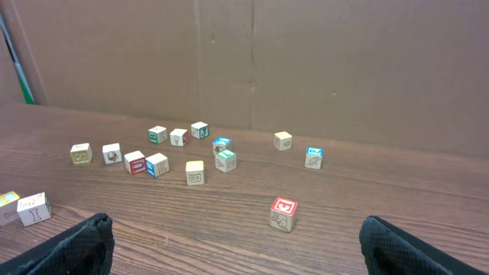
How far sideways must you move the gripper to be aligned with the pale wooden cube at [33, 205]? left 29.0 centimetres
Is the pale wooden cube at [33, 205] still farther away than 50 centimetres along the line the tool tip is pointing? Reply YES or NO. NO
